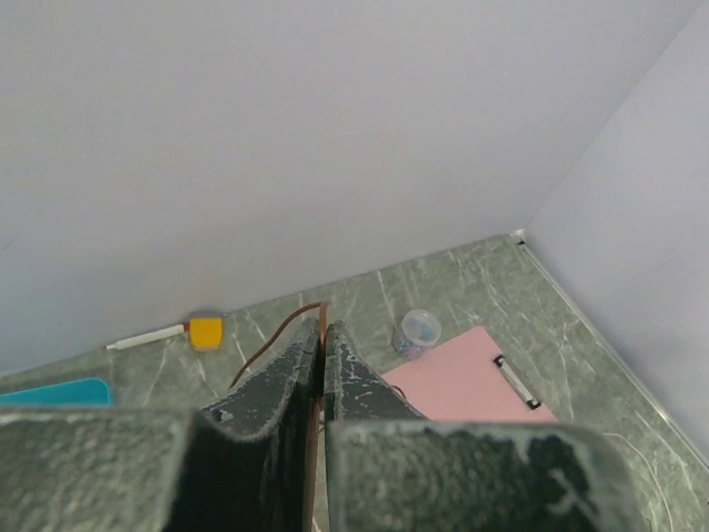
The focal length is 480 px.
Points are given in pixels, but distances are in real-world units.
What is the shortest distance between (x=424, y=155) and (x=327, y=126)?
176 mm

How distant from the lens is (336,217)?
65.5 cm

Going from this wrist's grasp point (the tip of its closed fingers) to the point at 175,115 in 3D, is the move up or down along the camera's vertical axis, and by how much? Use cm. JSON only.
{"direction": "up", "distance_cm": 15.0}

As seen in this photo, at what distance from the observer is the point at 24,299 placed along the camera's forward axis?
1.641ft

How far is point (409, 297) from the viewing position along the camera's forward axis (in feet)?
2.671

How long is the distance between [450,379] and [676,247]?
0.427 meters

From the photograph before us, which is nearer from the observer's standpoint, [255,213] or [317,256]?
[255,213]

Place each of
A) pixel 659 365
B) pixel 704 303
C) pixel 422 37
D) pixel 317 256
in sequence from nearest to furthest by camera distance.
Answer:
pixel 422 37
pixel 317 256
pixel 704 303
pixel 659 365

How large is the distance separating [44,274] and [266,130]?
0.274 m

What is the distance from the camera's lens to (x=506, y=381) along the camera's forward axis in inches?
29.87

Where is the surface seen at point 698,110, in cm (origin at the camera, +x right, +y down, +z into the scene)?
(50.4, -22.8, 70.4)

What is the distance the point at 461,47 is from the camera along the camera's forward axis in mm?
517

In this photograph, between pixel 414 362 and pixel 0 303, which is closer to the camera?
pixel 0 303

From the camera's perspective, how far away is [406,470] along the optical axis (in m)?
0.032

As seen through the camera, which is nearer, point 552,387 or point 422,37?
point 422,37

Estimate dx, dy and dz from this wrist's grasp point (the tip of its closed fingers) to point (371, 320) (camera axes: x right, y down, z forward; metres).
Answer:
(0.036, 0.069, 0.614)

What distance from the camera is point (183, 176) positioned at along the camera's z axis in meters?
0.475

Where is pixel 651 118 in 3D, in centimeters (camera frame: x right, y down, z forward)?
(47.0, -23.4, 75.9)

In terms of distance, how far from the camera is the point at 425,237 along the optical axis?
831 millimetres

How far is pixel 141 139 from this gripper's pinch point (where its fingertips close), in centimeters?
35.1

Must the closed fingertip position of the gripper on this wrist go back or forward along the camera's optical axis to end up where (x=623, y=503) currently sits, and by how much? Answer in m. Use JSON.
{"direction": "back", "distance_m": 0.118}

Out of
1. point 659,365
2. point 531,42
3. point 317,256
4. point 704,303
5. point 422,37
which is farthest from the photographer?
point 659,365

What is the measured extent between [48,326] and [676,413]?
986 mm

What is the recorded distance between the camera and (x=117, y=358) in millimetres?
619

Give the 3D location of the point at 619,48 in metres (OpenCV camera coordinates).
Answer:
(0.366, -0.300, 0.662)

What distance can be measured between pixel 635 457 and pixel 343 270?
0.537m

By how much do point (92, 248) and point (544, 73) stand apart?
1.923 feet
